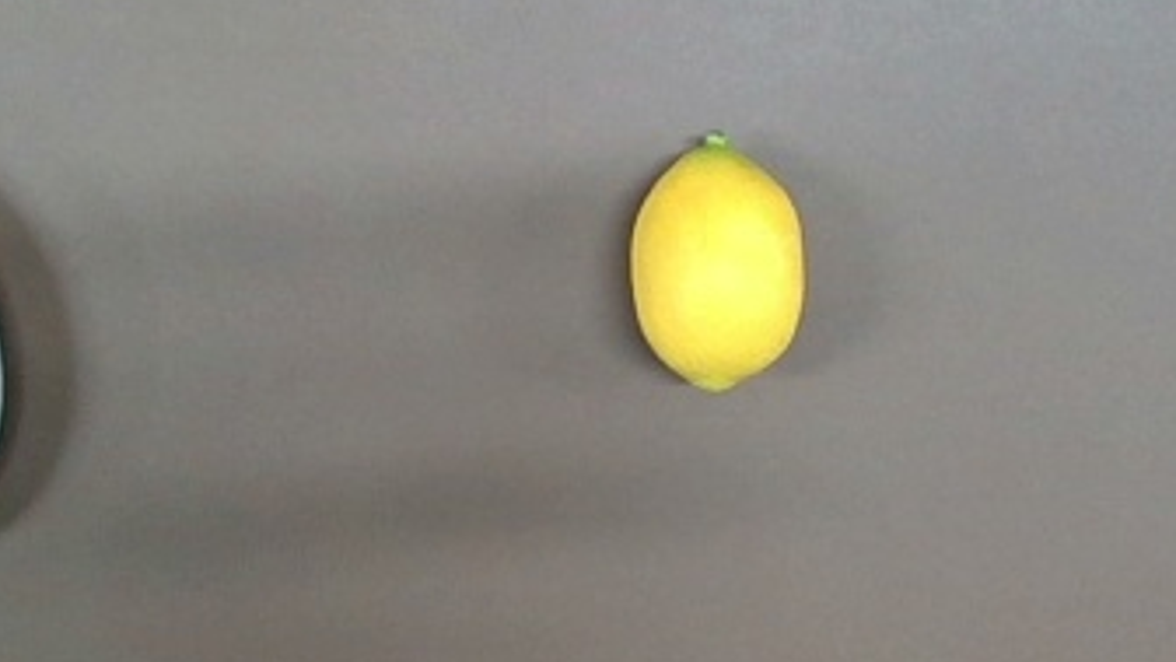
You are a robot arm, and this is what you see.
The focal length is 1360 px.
(1) How about the lemon, does it exceed 6 inches across?
Solution: No
(2) Depth of the lemon from the viewer? Use inches.
Solution: About 18.9 inches
